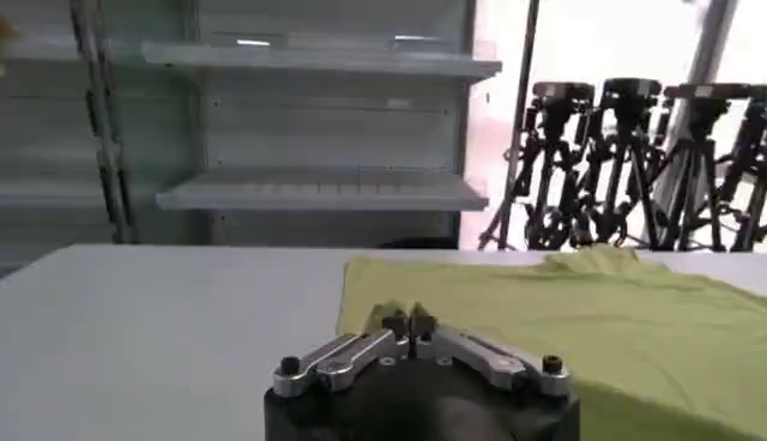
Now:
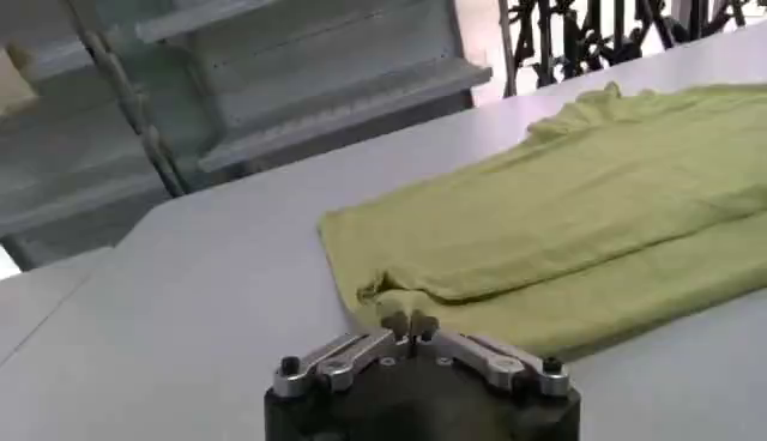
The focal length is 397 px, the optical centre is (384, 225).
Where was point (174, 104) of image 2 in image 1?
[155, 128]
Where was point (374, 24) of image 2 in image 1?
[387, 118]
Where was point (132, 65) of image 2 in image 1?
[120, 75]
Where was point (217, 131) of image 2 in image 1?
[193, 167]
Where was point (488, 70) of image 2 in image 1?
[485, 199]
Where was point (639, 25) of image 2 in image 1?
[627, 200]
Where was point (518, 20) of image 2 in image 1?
[522, 160]
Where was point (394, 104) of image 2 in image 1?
[384, 202]
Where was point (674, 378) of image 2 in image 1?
out of view
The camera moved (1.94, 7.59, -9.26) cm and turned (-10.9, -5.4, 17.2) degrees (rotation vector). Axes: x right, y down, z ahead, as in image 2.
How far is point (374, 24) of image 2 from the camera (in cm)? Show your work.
Match in image 1: (387, 118)
Lens distortion: small
Without the rotation = (387, 118) rotated by (10.9, 5.4, -17.2) degrees = (380, 31)
Disparity in y = 31 - 24 = 7 px, too small to triangulate
Estimated depth ≈ 137.1 cm
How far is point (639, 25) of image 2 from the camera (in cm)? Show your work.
Match in image 1: (627, 200)
Lens distortion: small
Without the rotation = (627, 200) rotated by (10.9, 5.4, -17.2) degrees = (663, 32)
Disparity in x = 663 - 639 = 24 px
Pixels from centre = 663 - 384 = 279 px
Depth = (focal length * move right - pixels from centre * move ahead) / disparity = (397 * 1.94 - 279 * (-9.26)) / 24 = (770.18 - (-2583.54)) / 24 = 3353.72 / 24 = 139.7 cm
